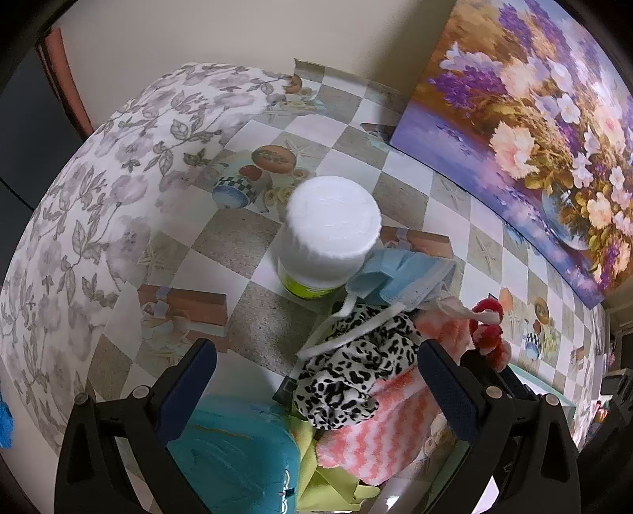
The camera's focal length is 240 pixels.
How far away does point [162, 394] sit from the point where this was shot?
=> It's about 6.4 centimeters away.
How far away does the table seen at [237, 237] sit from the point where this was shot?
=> It's about 21.8 centimeters away.
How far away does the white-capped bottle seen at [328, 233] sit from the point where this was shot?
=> It's about 11.7 centimeters away.
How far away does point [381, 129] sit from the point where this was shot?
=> It's about 29.7 centimeters away.
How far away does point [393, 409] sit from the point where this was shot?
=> It's about 15.1 centimeters away.
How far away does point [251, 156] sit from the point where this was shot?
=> It's about 25.0 centimeters away.
